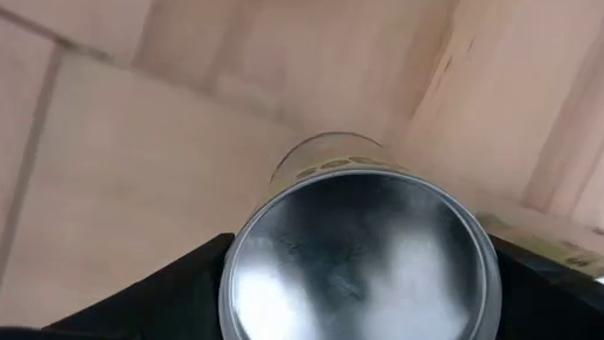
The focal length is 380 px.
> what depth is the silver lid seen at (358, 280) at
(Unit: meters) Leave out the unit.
0.091
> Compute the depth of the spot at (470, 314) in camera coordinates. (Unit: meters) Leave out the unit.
0.090
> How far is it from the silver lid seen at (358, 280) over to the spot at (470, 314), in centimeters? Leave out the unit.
2.9
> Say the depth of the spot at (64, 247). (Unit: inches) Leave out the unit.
8.1
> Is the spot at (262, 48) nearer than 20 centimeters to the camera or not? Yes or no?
No
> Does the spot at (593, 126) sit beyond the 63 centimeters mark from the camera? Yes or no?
No
